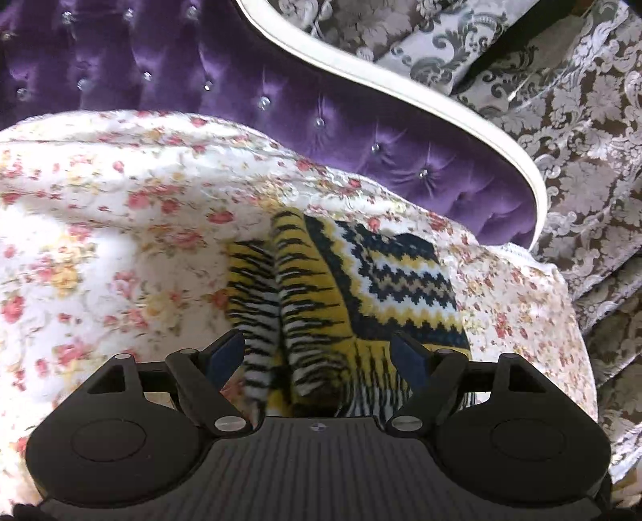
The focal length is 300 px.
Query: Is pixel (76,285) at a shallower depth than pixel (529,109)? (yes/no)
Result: yes
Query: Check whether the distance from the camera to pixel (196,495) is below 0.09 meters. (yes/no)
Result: yes
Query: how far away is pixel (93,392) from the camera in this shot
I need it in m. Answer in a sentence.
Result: I'd say 0.066 meters.
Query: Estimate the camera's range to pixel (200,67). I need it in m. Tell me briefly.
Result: About 0.326 meters from the camera.
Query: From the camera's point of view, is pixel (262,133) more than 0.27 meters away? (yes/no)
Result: yes
